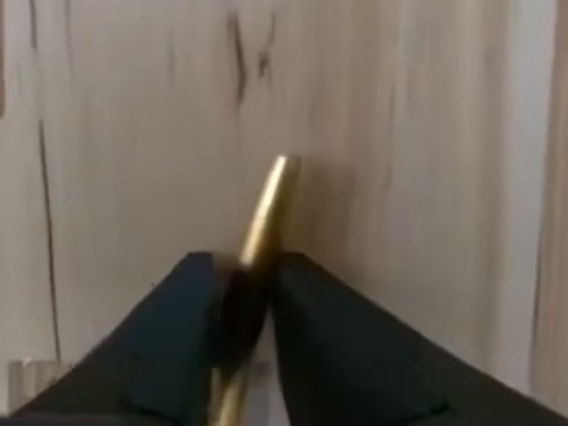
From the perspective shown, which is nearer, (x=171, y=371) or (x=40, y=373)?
(x=171, y=371)

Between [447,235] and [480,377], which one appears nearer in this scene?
[480,377]

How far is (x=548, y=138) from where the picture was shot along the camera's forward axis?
9.5cm

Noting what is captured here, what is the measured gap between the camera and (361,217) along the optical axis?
0.306 feet

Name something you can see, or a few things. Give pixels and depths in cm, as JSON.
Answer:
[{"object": "tan utensil", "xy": [254, 256], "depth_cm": 8.9}]

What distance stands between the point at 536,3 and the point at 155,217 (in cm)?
5.7

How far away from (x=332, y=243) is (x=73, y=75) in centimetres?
4.1

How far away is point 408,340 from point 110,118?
4.4 cm

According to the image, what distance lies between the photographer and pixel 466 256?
97 mm

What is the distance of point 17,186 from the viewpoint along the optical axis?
8.2 cm

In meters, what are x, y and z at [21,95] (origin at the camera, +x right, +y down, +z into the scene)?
(-0.033, -0.015, 0.080)

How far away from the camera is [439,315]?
0.099 meters

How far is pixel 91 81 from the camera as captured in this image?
8.1 centimetres

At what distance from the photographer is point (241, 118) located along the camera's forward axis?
8.5 centimetres

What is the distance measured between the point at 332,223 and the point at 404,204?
11 millimetres

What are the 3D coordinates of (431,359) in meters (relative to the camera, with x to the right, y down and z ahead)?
(0.015, 0.015, 0.072)

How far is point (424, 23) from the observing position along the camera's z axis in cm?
8.9
